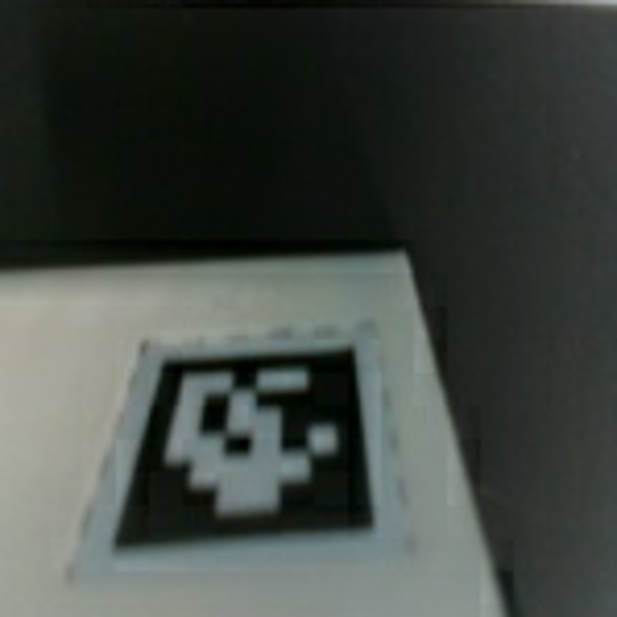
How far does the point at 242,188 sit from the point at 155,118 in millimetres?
12

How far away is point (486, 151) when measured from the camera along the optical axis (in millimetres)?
83

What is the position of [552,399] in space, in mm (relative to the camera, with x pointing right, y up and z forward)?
(34, -7, 90)

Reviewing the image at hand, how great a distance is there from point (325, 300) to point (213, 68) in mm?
21

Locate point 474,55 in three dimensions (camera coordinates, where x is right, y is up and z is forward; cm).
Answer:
(2.1, 1.8, 8.1)

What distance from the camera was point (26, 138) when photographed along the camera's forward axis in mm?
82

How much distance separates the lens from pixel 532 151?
83 mm

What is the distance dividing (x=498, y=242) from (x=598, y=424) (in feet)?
0.07

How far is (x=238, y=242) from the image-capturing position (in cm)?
8.5

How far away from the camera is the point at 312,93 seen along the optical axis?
0.08m

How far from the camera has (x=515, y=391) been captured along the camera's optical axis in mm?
90

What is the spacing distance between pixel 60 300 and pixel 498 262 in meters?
0.06

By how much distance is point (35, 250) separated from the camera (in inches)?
3.36

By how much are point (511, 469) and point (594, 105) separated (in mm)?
30

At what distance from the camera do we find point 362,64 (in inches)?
3.17

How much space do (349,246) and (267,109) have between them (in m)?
0.01

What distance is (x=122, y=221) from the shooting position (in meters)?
0.09

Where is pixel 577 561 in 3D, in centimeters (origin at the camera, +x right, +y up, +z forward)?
(3.9, -2.1, 9.5)
